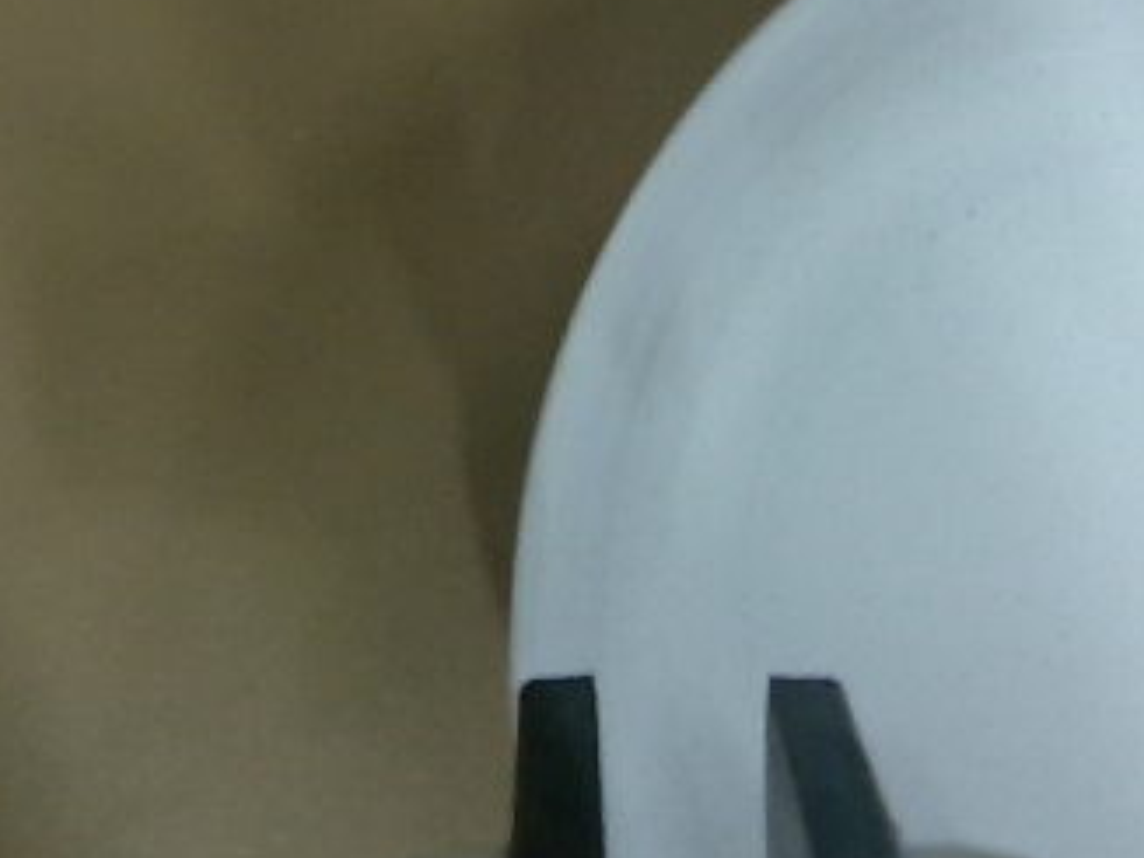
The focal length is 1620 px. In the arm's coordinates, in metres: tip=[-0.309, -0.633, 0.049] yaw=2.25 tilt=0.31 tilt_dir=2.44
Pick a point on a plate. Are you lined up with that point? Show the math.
Plate: pixel (1117, 351)
Spot straight below the gripper: (552, 650)
Gap right in the image ≈ 0.088 m
Gap up in the image ≈ 0.031 m
Image right, in the arm's axes = (cos(yaw), sin(yaw)) = (cos(2.25), sin(2.25)) = (-0.628, 0.778)
Image up, in the arm's axes = (-sin(yaw), cos(yaw)) = (-0.778, -0.628)
Move = gap right * image right + gap up * image up = 0.088 * (-0.628, 0.778) + 0.031 * (-0.778, -0.628) = (-0.079, 0.049) m
Goal = tip + move = (-0.309, -0.633) + (-0.079, 0.049) = (-0.388, -0.584) m
Length of the move = sqrt((-0.079)^2 + 0.049^2) = 0.093 m
Lined up (within 0.02 m)? 0.093 >= 0.02, so no
